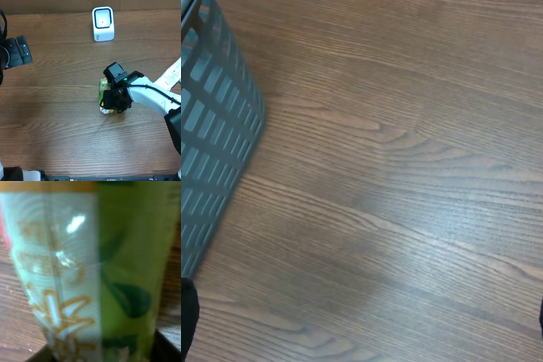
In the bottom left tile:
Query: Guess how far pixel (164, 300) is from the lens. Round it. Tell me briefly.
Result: The distance from the camera to pixel (164, 300) is 3 in.
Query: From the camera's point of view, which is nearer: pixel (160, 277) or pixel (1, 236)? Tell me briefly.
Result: Looking at pixel (160, 277) and pixel (1, 236), what sits nearer the lens is pixel (160, 277).
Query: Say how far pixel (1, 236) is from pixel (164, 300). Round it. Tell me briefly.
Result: The distance separating pixel (1, 236) and pixel (164, 300) is roughly 4 in.
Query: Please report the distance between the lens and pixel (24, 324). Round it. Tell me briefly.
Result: Relative to the camera, pixel (24, 324) sits at a depth of 6 in.
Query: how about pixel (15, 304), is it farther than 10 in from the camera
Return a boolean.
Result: false
